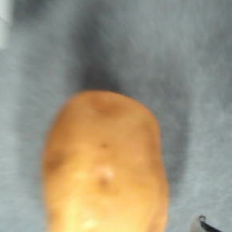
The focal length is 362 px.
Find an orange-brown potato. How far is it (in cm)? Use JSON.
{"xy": [105, 184], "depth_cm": 15.3}
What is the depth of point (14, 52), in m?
0.219
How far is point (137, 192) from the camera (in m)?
0.156
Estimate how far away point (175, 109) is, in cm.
20.7
